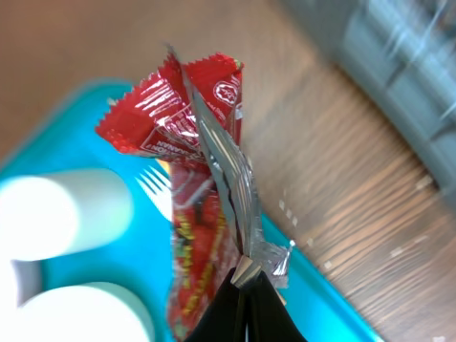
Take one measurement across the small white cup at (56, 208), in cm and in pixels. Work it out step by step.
Physical size ≈ 5.5 cm
Opposite edges: (52, 174), (62, 254)
Apparent size = sqrt((62 - 52)^2 + (254 - 174)^2) = 81 px
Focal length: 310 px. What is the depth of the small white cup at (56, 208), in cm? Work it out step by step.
Depth = focal length * physical size / apparent size = 310 * 5.5 / 81 = 21.0 cm
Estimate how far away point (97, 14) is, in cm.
29.5
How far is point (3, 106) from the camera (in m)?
0.298
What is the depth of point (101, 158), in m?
0.289
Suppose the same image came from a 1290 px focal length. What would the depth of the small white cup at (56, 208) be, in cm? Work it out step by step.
Depth = focal length * physical size / apparent size = 1290 * 5.5 / 81 = 87.6 cm
